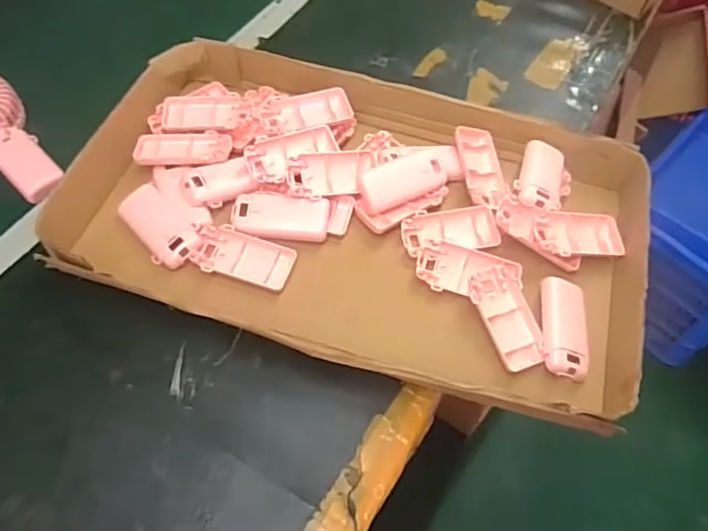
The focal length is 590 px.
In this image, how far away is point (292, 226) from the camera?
0.58 metres

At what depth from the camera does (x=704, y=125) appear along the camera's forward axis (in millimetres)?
1293

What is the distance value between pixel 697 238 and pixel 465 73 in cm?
71.3

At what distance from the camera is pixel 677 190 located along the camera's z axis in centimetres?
128.5

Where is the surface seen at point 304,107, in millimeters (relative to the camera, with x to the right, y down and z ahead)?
(-54, -170, 637)

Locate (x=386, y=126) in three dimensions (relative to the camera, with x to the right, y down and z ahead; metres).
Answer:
(0.037, -0.155, 0.661)

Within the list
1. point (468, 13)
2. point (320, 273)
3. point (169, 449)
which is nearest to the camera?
point (169, 449)

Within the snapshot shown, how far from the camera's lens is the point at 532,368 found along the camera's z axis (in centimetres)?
51.9

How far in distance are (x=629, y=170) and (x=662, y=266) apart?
70.9cm

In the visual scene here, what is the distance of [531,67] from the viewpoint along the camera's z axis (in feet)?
2.45

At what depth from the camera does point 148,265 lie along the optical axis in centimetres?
56.6

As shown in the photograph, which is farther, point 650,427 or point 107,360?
point 650,427

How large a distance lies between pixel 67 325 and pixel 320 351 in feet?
0.77

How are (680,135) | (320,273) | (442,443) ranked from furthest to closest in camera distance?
(680,135)
(442,443)
(320,273)

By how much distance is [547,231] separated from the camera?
584mm

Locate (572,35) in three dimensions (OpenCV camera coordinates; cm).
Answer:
(28.7, -30.2, 77.7)

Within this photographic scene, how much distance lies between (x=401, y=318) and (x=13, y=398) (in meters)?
0.34

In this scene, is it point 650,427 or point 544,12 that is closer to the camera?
point 544,12

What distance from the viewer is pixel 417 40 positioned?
0.76 metres

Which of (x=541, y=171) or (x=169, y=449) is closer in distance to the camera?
(x=169, y=449)

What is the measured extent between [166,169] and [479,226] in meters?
0.32

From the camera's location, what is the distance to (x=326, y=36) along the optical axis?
75.2 centimetres

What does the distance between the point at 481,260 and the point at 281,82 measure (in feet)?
1.00
